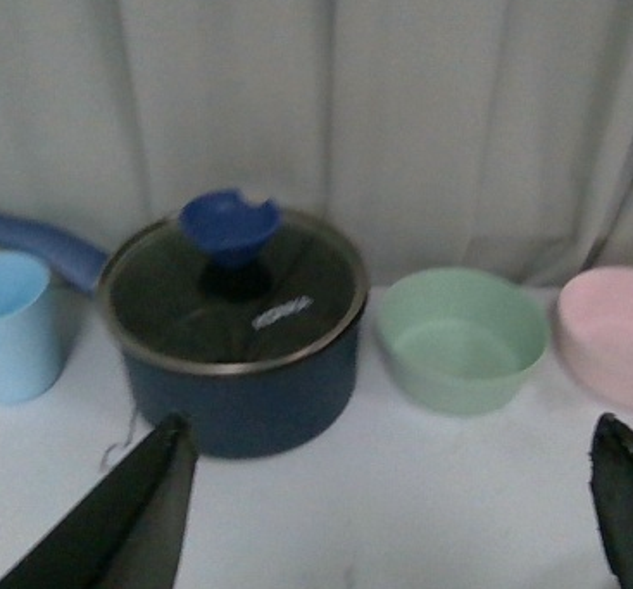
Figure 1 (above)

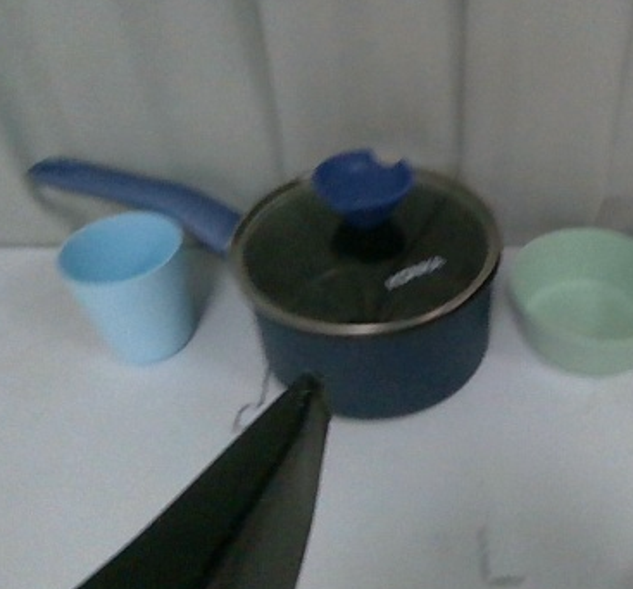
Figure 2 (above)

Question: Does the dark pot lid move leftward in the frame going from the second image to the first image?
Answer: Yes

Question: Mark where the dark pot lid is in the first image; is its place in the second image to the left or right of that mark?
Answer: Right

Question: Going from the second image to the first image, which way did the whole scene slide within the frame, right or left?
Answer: Left

